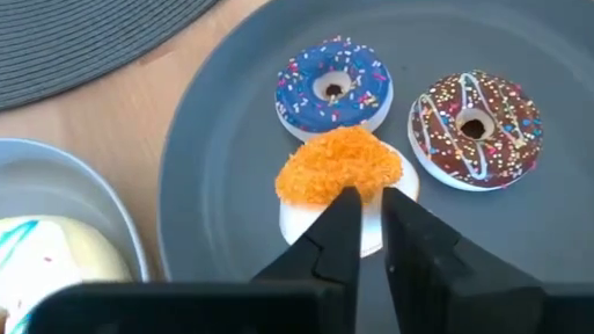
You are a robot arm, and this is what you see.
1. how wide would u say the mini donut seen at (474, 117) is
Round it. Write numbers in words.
two inches
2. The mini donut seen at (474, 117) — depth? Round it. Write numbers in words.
six inches
